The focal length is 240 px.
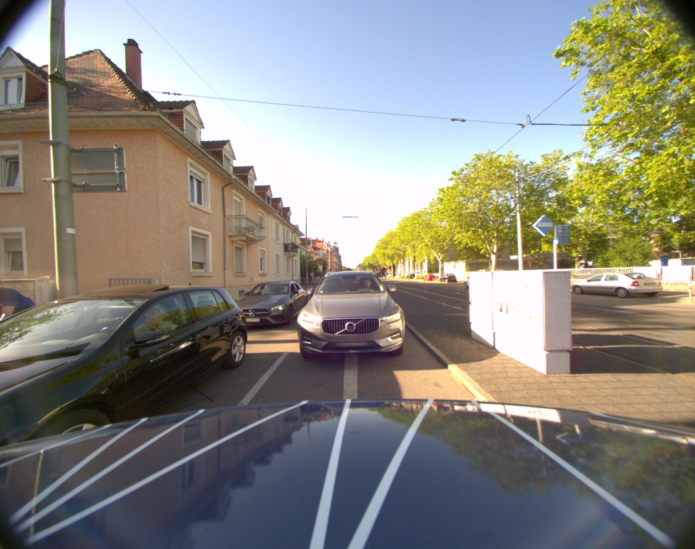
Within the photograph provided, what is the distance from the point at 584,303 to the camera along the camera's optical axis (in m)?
11.3

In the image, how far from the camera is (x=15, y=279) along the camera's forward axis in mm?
9367

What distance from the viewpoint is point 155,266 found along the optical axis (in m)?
9.25

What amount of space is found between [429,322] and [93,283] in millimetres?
12297

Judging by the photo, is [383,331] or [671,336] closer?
[383,331]

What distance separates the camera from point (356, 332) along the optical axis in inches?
149

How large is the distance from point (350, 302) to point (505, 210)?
33087 millimetres

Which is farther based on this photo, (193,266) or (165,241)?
(193,266)

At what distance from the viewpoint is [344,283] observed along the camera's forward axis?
18.7 feet

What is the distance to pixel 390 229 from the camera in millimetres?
77778

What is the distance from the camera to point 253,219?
722 inches

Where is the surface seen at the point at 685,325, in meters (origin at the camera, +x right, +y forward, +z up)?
(8.91, 6.46, -1.26)

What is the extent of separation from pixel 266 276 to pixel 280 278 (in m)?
4.16

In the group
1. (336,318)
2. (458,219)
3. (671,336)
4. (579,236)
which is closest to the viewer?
(336,318)

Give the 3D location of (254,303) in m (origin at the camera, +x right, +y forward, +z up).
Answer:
(-2.99, 7.73, -0.84)

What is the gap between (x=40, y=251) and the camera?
30.3 ft

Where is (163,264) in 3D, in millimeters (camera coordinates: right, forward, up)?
(-7208, 9467, 486)

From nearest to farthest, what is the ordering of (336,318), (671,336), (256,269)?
(336,318), (671,336), (256,269)

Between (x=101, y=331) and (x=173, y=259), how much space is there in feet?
26.6

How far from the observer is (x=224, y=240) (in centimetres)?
1387

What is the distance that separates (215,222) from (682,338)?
16872mm

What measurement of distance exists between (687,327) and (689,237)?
165ft

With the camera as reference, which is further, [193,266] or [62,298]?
[193,266]
